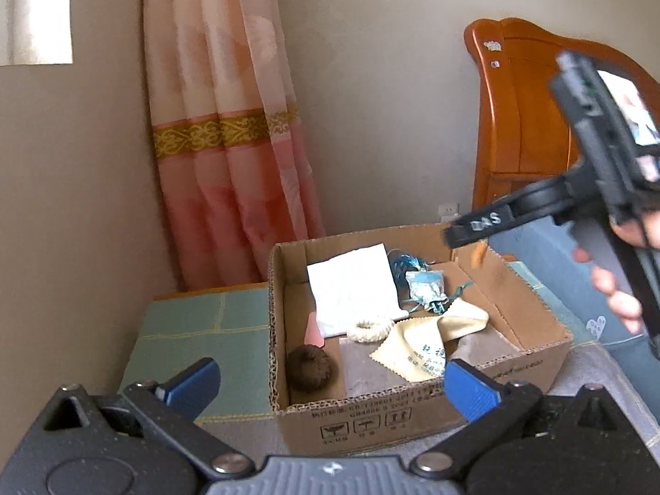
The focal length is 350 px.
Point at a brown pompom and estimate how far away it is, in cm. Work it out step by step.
Location: (311, 367)
Opposite edges: (310, 344), (313, 392)
Size in the image = sqrt((313 - 310)^2 + (392 - 344)^2) = 48 px
Physical size ≈ 4.5 cm
Depth = focal length * physical size / size in the image = 350 * 4.5 / 48 = 32.8 cm
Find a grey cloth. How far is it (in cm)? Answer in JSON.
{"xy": [592, 376], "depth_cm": 28.1}
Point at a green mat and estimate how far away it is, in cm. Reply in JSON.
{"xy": [197, 328], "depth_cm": 39.9}
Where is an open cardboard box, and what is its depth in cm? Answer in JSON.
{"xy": [429, 412], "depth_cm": 24.3}
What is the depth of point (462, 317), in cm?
31.1
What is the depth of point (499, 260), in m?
0.352
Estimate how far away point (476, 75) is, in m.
0.965
